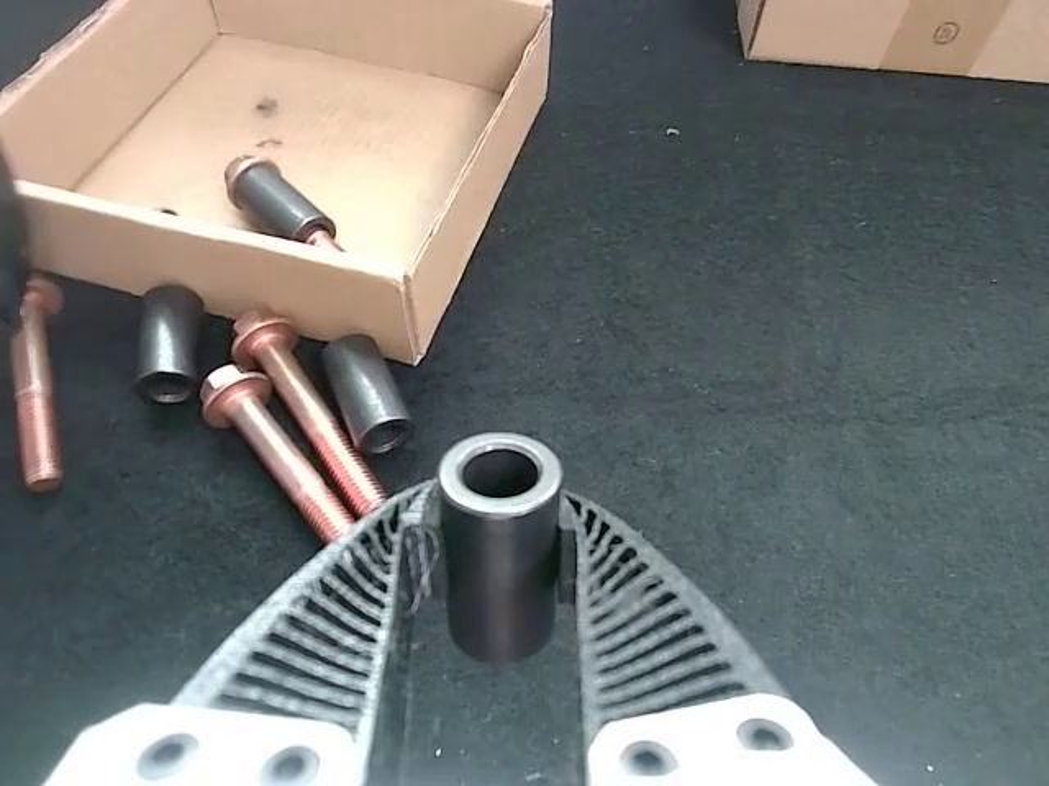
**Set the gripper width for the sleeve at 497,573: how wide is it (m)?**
0.019 metres

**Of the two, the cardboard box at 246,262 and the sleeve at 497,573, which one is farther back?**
The cardboard box

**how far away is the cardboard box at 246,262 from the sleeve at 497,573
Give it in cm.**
14.4 centimetres

